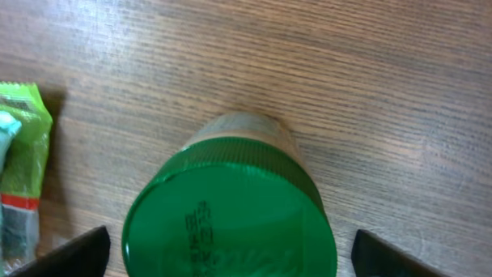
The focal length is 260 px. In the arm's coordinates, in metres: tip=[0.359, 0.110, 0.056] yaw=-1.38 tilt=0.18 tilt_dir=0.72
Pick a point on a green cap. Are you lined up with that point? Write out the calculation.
Green cap: at (228, 232)
Going straight down, the gripper lands at: (229, 241)
Error right in the picture ≈ 0.001 m
Error up in the picture ≈ 0.016 m
Picture right, in the arm's axes = (cos(yaw), sin(yaw)) = (cos(-1.38), sin(-1.38)) = (0.190, -0.982)
Picture up, in the arm's axes = (-sin(yaw), cos(yaw)) = (0.982, 0.190)
Move = error right × picture right + error up × picture up = 0.001 × (0.190, -0.982) + 0.016 × (0.982, 0.190) = (0.016, 0.002) m
New position = tip + move = (0.359, 0.110) + (0.016, 0.002) = (0.375, 0.112) m
Distance to move = √(0.016² + 0.002²) = 0.016 m
Lined up (within 0.02 m)? 0.016 < 0.02, so yes
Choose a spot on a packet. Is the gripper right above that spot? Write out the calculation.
Packet: at (10, 97)
Going straight down, the gripper lands at: (229, 241)
Error right in the picture ≈ -0.134 m
Error up in the picture ≈ 0.044 m
Picture right, in the arm's axes = (cos(yaw), sin(yaw)) = (cos(-1.38), sin(-1.38)) = (0.190, -0.982)
Picture up, in the arm's axes = (-sin(yaw), cos(yaw)) = (0.982, 0.190)
Move = error right × picture right + error up × picture up = -0.134 × (0.190, -0.982) + 0.044 × (0.982, 0.190) = (0.018, 0.140) m
New position = tip + move = (0.359, 0.110) + (0.018, 0.140) = (0.377, 0.250) m
Distance to move = √(0.018² + 0.140²) = 0.141 m
Lined up (within 0.02 m)? 0.141 ≥ 0.02, so no
